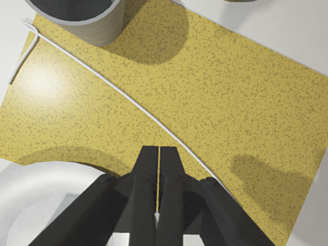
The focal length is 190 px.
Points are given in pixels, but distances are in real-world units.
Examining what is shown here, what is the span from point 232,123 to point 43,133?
251 millimetres

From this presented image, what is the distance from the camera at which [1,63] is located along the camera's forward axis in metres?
0.24

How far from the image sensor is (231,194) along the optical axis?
0.28 m

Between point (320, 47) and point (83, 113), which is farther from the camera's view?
point (320, 47)

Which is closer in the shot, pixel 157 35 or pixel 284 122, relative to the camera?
pixel 157 35

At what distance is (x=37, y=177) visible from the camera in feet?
0.77

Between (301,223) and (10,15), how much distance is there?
0.49m

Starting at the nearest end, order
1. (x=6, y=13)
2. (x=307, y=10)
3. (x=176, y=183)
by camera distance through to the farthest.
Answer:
(x=176, y=183) < (x=6, y=13) < (x=307, y=10)

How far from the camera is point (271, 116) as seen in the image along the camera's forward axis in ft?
0.90

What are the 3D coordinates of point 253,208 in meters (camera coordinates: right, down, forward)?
(0.131, 0.125, 0.281)

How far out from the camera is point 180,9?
0.826ft

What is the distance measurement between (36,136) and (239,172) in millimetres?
277

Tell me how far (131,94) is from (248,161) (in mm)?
189

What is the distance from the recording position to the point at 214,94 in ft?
0.87

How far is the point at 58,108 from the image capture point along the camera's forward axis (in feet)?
0.80

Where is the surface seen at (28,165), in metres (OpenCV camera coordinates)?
(-0.161, 0.051, 0.229)

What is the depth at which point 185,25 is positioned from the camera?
25.4cm
